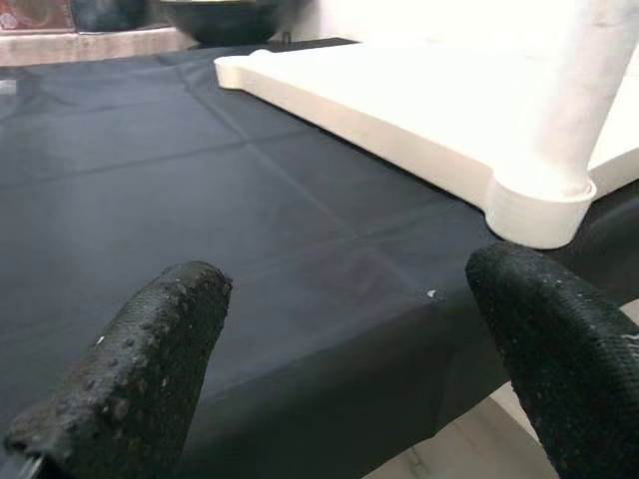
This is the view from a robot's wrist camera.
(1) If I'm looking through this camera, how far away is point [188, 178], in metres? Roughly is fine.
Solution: 0.33
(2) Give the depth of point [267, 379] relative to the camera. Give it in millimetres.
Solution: 173
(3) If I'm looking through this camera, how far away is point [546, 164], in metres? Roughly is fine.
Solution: 0.23
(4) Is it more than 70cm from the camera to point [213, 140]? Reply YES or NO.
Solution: NO
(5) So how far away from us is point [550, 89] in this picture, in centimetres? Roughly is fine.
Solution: 22
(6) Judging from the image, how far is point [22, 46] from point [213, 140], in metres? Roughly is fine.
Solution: 0.95
